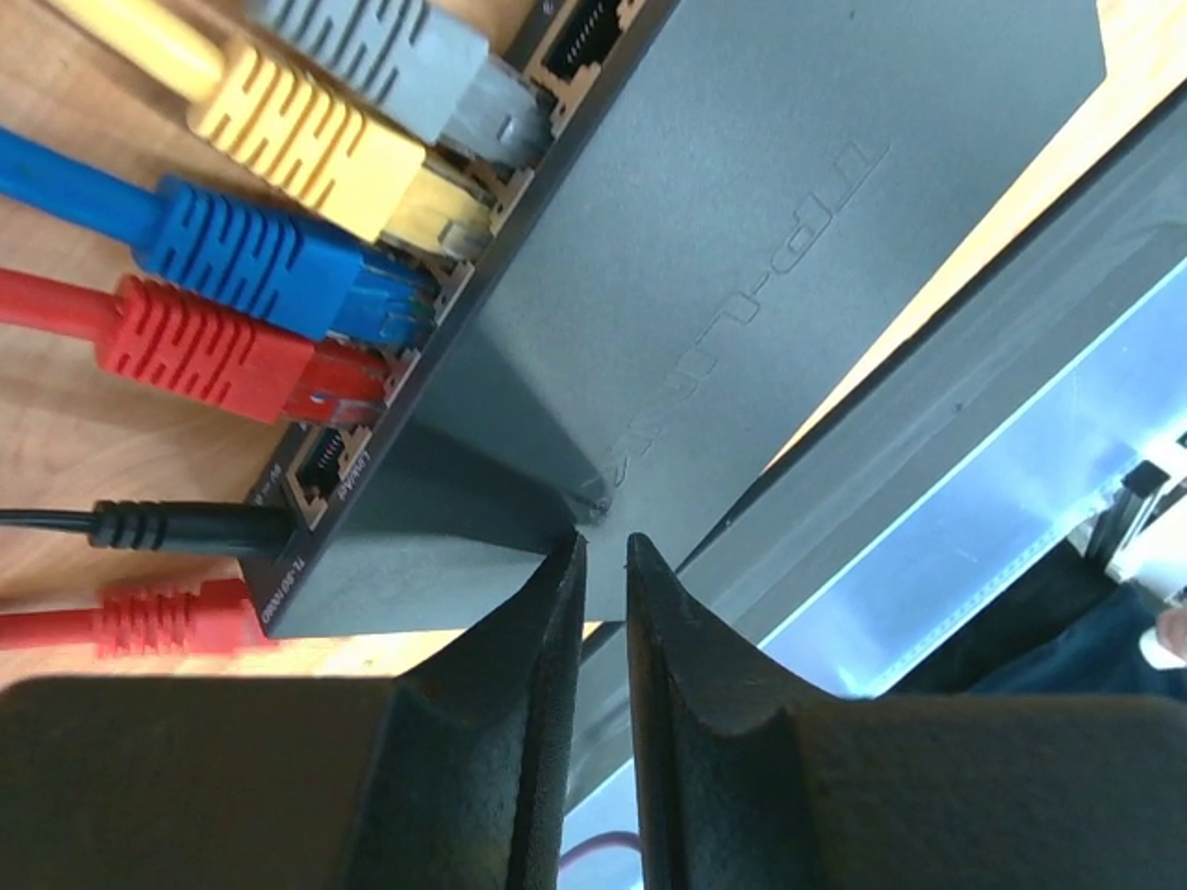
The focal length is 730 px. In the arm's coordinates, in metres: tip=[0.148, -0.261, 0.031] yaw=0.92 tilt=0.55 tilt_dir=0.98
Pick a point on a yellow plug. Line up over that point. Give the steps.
Yellow plug: at (357, 171)
Going straight down, the gripper lands at: (591, 536)
Gap right in the picture ≈ -0.026 m
Gap up in the picture ≈ 0.084 m
Picture right, in the arm's axes = (cos(yaw), sin(yaw)) = (cos(0.92), sin(0.92)) = (0.606, 0.796)
Picture up, in the arm's axes = (-sin(yaw), cos(yaw)) = (-0.796, 0.606)
Move = gap right · picture right + gap up · picture up = -0.026 · (0.606, 0.796) + 0.084 · (-0.796, 0.606) = (-0.083, 0.030) m
Goal = tip + move = (0.148, -0.261) + (-0.083, 0.030) = (0.065, -0.231) m
Length of the move = √((-0.083)² + 0.030²) = 0.088 m
Already lined up (within 0.02 m)? 0.088 ≥ 0.02, so no
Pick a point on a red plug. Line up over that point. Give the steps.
Red plug: at (158, 334)
Going straight down, the gripper lands at: (591, 536)
Gap right in the picture ≈ -0.054 m
Gap up in the picture ≈ 0.071 m
Picture right, in the arm's axes = (cos(yaw), sin(yaw)) = (cos(0.92), sin(0.92)) = (0.606, 0.796)
Picture up, in the arm's axes = (-sin(yaw), cos(yaw)) = (-0.796, 0.606)
Move = gap right · picture right + gap up · picture up = -0.054 · (0.606, 0.796) + 0.071 · (-0.796, 0.606) = (-0.089, 0.000) m
Goal = tip + move = (0.148, -0.261) + (-0.089, 0.000) = (0.059, -0.261) m
Length of the move = √((-0.089)² + 0.000²) = 0.089 m
Already lined up (within 0.02 m)? 0.089 ≥ 0.02, so no
